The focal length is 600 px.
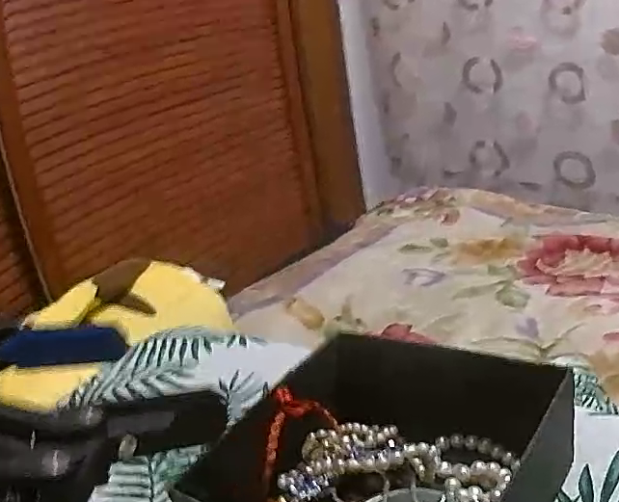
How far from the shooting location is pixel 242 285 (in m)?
1.326

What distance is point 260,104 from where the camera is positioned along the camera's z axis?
1.333m

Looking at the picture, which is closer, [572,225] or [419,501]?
[419,501]

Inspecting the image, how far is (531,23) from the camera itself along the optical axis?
74.63 inches

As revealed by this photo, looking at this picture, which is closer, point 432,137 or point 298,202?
point 298,202

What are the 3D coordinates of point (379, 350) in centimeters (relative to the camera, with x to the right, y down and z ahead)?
(3.5, 4.9, 29.2)

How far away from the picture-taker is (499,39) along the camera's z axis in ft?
6.514

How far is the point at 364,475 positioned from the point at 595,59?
1.965m

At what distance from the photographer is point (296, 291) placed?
42.85 inches

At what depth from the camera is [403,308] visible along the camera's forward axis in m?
1.049

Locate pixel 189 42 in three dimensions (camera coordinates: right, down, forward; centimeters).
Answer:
(-26.4, -43.0, 115.7)

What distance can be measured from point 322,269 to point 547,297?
436mm

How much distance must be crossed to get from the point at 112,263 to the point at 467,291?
658mm

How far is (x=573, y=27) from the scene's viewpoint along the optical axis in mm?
1811

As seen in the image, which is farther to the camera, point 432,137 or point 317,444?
point 432,137

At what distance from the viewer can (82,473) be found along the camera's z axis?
0.130 meters

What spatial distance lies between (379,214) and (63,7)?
35.61 inches
